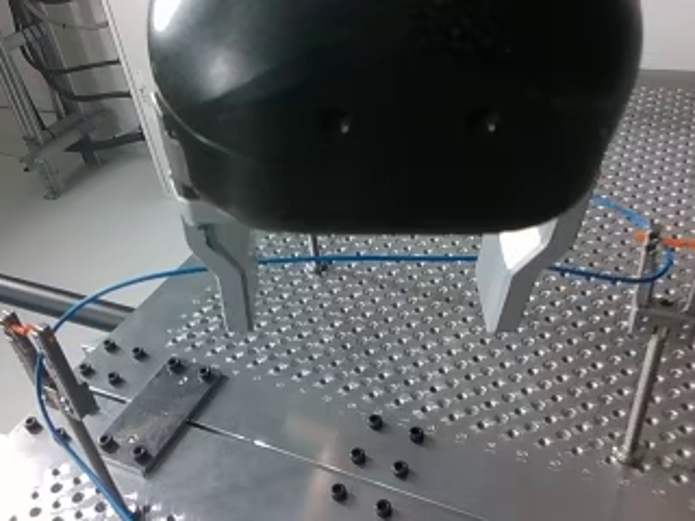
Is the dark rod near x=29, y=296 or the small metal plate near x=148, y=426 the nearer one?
the small metal plate
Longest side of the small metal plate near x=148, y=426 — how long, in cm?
9.6 cm
